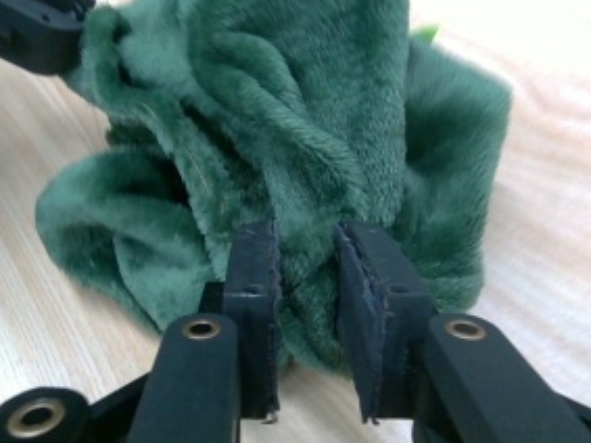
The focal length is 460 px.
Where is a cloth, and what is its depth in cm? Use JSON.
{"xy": [295, 115], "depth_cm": 11.2}
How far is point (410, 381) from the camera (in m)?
0.074
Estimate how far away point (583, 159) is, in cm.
16.0
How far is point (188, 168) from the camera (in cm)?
11.8
